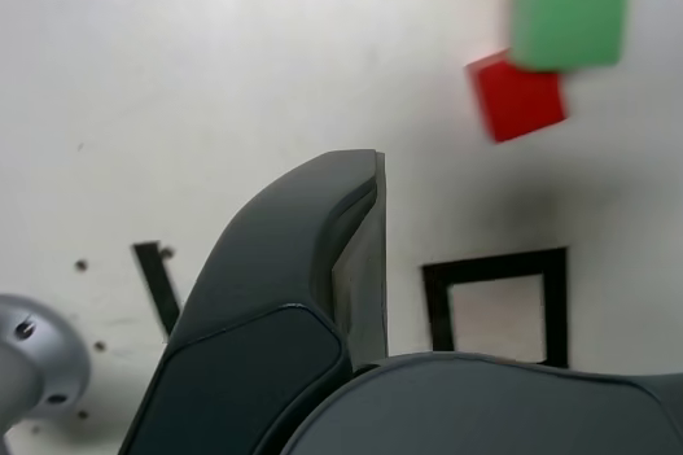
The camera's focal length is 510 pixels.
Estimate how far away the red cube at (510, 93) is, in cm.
25.8
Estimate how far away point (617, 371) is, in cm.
35.7
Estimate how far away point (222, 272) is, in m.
0.08
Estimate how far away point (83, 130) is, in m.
0.32
